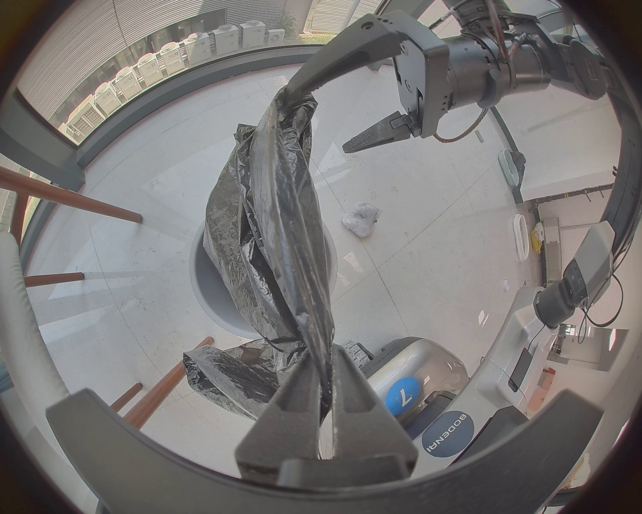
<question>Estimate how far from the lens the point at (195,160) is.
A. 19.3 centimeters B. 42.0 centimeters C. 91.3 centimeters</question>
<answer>B</answer>
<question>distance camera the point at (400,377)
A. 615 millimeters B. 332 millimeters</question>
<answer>B</answer>
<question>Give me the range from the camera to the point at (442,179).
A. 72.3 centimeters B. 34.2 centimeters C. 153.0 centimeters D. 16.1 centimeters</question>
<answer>A</answer>
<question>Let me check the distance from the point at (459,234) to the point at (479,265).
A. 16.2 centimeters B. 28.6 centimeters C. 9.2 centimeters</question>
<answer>B</answer>
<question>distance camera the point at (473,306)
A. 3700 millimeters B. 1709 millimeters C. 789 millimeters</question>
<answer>C</answer>
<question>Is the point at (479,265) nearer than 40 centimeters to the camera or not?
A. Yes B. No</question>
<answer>B</answer>
